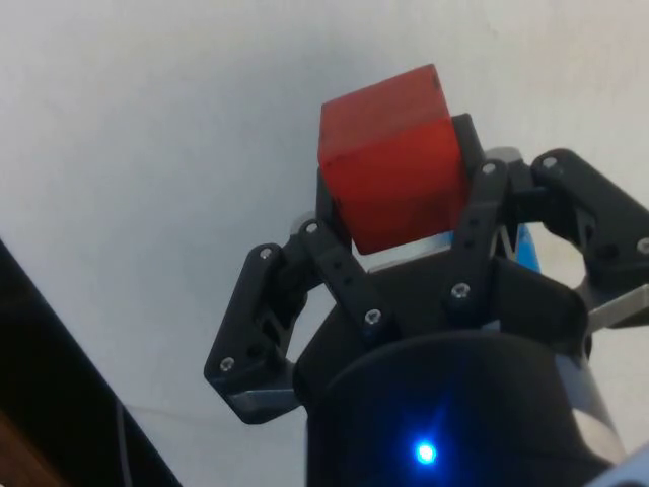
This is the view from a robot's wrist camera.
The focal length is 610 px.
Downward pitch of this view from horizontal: 49 degrees
